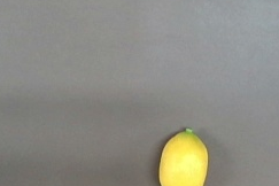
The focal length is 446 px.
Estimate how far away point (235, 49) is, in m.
0.575
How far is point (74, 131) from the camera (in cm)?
60.3
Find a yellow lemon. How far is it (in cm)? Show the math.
Pixel: (184, 165)
Edge pixels: (159, 162), (208, 167)
Size in pixels = √((208 - 159)² + (167 - 162)²) = 49 px
True size ≈ 6.2 cm
Depth = focal length × true size / size in pixels = 446 × 6.2 / 49 = 56.4 cm
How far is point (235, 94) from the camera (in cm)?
58.4
